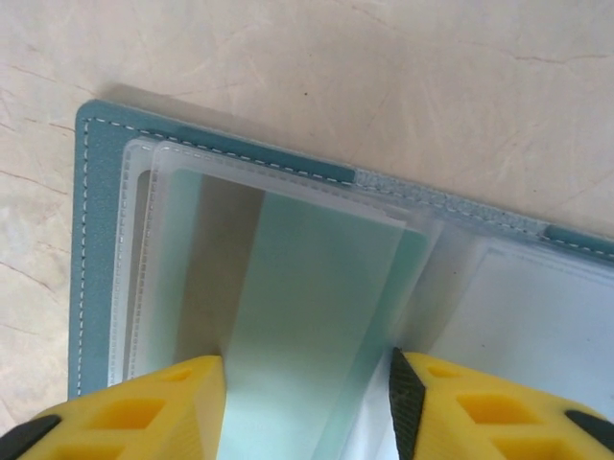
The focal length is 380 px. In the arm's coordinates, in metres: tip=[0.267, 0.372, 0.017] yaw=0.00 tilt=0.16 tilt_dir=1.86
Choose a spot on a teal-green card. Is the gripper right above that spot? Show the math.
Teal-green card: at (317, 287)
Where the gripper would land: (308, 373)
Gap right in the image ≈ 0.002 m
Gap up in the image ≈ 0.025 m
Image right, in the arm's axes = (cos(yaw), sin(yaw)) = (cos(0.00), sin(0.00)) = (1.000, 0.000)
Image up, in the arm's axes = (-sin(yaw), cos(yaw)) = (0.000, 1.000)
Move = gap right × image right + gap up × image up = 0.002 × (1.000, 0.000) + 0.025 × (0.000, 1.000) = (0.002, 0.025) m
New position = tip + move = (0.267, 0.372) + (0.002, 0.025) = (0.269, 0.397) m
Length of the move = √(0.002² + 0.025²) = 0.025 m
Lined up (within 0.02 m)? 0.025 ≥ 0.02, so no
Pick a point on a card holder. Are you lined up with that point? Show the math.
Card holder: at (96, 240)
Where the gripper would land: (308, 373)
Gap right in the image ≈ -0.050 m
Gap up in the image ≈ 0.033 m
Image right, in the arm's axes = (cos(yaw), sin(yaw)) = (cos(0.00), sin(0.00)) = (1.000, 0.000)
Image up, in the arm's axes = (-sin(yaw), cos(yaw)) = (0.000, 1.000)
Move = gap right × image right + gap up × image up = -0.050 × (1.000, 0.000) + 0.033 × (0.000, 1.000) = (-0.050, 0.033) m
New position = tip + move = (0.267, 0.372) + (-0.050, 0.033) = (0.217, 0.405) m
Length of the move = √((-0.050)² + 0.033²) = 0.060 m
Lined up (within 0.02 m)? 0.060 ≥ 0.02, so no
